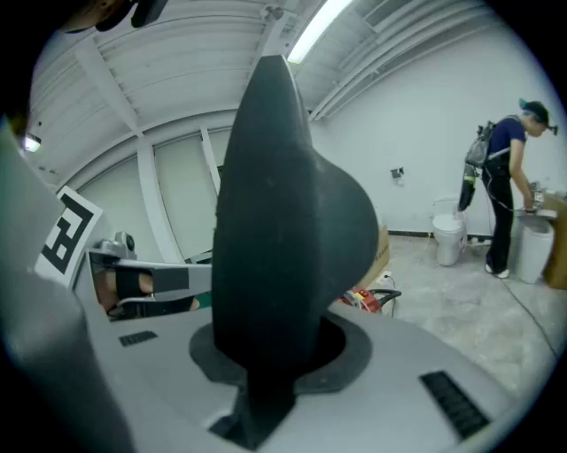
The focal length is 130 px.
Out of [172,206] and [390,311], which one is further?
[172,206]

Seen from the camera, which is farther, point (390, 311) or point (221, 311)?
point (390, 311)

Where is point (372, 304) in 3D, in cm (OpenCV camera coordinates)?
(43.4, 38.2, 54.7)

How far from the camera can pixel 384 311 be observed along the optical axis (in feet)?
2.664

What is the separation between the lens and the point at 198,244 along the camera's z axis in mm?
1712

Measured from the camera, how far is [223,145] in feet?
5.835

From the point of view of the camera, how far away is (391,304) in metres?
0.832

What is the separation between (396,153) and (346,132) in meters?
0.967

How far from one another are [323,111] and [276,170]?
2.892m

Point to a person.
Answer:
(504,190)

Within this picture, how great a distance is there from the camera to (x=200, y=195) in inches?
66.97

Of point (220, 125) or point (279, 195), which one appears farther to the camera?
point (220, 125)

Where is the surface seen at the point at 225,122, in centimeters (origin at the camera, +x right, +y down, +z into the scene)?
(-92.5, -163.4, 163.9)

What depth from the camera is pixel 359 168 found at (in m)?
2.068

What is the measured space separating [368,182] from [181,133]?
3096 mm

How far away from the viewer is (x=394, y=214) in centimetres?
181.4

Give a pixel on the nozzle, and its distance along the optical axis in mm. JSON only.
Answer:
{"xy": [283, 222], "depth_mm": 54}

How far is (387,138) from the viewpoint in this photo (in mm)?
1457

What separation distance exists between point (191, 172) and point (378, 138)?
282.9cm

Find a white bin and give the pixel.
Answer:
(533, 252)
